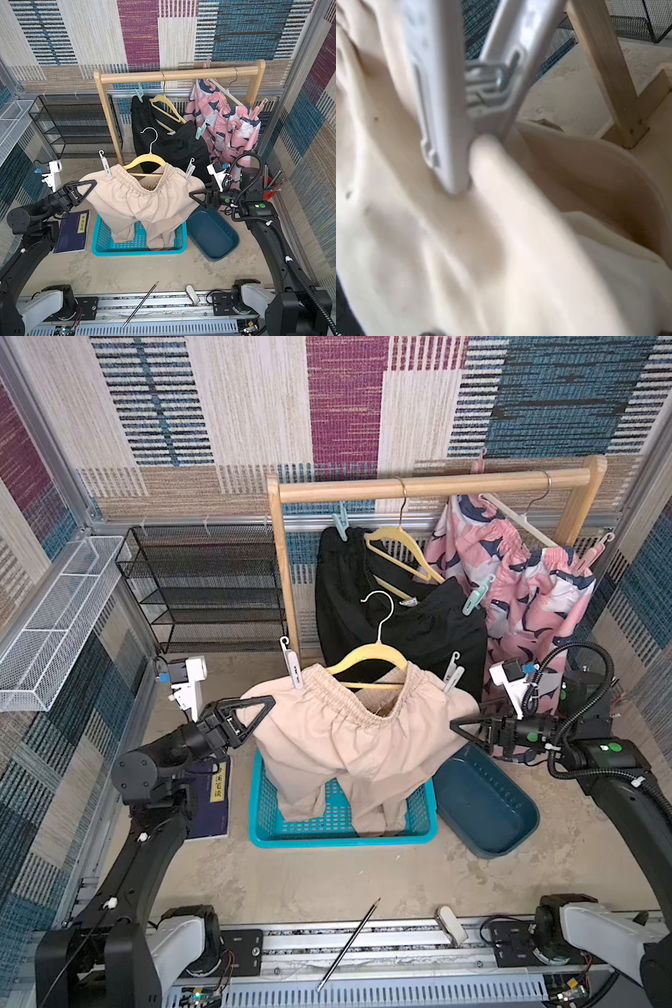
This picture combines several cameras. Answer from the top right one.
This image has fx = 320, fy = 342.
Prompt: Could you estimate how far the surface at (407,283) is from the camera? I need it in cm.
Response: 10.4

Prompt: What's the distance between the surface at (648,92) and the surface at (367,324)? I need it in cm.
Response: 50.1

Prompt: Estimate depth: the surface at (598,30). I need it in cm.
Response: 39.1

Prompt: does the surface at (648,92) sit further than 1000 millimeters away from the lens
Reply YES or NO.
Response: NO

